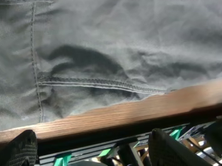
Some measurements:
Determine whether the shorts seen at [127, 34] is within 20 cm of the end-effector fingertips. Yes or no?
yes

